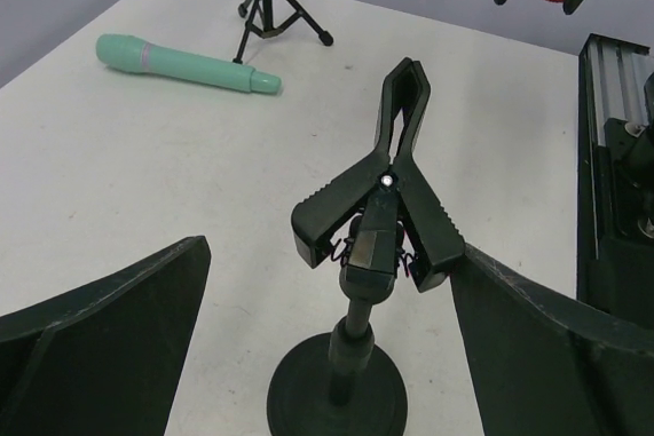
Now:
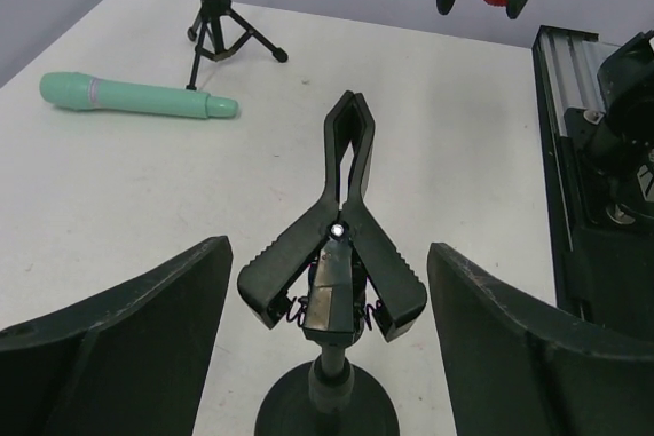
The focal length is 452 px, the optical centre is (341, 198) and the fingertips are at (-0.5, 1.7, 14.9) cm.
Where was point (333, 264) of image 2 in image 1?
[380, 211]
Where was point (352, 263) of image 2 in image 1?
[397, 212]
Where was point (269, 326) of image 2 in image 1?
[312, 266]
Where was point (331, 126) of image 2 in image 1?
[390, 85]
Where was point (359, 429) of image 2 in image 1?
[368, 401]
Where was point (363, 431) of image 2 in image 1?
[373, 403]
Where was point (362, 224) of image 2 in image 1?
[410, 178]
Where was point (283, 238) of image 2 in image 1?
[336, 182]
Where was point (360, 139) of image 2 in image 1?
[415, 101]
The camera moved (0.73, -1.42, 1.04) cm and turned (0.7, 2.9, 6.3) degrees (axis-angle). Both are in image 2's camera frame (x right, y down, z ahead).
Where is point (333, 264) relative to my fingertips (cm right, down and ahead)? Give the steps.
Match in image 1: (380, 211)
Lens distortion: small
Without the rotation = (380, 211) rotated by (-0.7, -2.9, -6.3) degrees = (359, 213)
Parallax in y = 213 - 264 = -51 px
Pixels from centre = 213 - 198 = 15 px
Depth = (focal length * move down - pixels from centre * move ahead) / parallax = (452 * (-1.42) - 15 * 1.04) / (-51) = (-641.84 - 15.6) / (-51) = -657.44 / (-51) = 12.9 cm
Right of the camera = (x - centre x) * depth / focal length = (333 - 341) * 12.9 / 452 = -0.2 cm
Down from the camera = (y - centre y) * depth / focal length = (264 - 198) * 12.9 / 452 = 1.9 cm
Offset = (right, down, depth) - fingertips = (-0.2, 1.9, 12.9) - (-0.5, 1.7, 14.9) = (0.3, 0.2, -2.0) cm
Between the fingers? maybe
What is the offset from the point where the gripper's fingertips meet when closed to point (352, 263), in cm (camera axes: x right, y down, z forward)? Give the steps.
Match in image 1: (397, 212)
Lens distortion: small
Without the rotation = (397, 212) rotated by (-0.7, -2.9, -6.3) degrees = (375, 212)
Parallax in y = 212 - 263 = -51 px
Pixels from centre = 212 - 198 = 14 px
Depth = (focal length * move down - pixels from centre * move ahead) / parallax = (452 * (-1.42) - 14 * 1.04) / (-51) = (-641.84 - 14.56) / (-51) = -656.4 / (-51) = 12.9 cm
Right of the camera = (x - centre x) * depth / focal length = (352 - 341) * 12.9 / 452 = 0.3 cm
Down from the camera = (y - centre y) * depth / focal length = (263 - 198) * 12.9 / 452 = 1.9 cm
Offset = (right, down, depth) - fingertips = (0.3, 1.9, 12.9) - (-0.5, 1.7, 14.9) = (0.8, 0.2, -2.0) cm
Between the fingers? maybe
